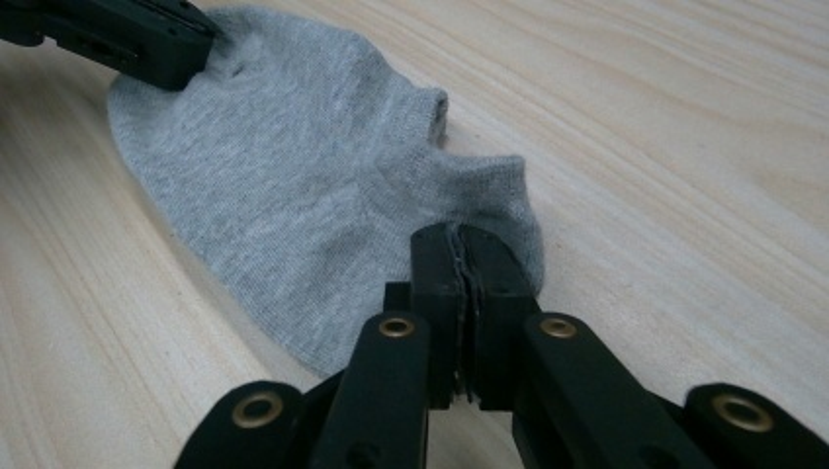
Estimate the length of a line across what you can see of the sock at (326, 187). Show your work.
Physical size: about 9.2 cm
Edges: (201, 288), (444, 94)
Size in the image = sqrt((444 - 201)^2 + (288 - 94)^2) = 311 px
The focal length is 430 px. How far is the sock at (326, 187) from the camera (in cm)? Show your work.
Depth = focal length * physical size / size in the image = 430 * 9.2 / 311 = 12.7 cm
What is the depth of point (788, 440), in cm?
5.1
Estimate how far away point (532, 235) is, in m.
0.09
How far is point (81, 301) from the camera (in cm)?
13.0
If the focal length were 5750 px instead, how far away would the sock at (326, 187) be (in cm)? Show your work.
Depth = focal length * physical size / size in the image = 5750 * 9.2 / 311 = 170.1 cm
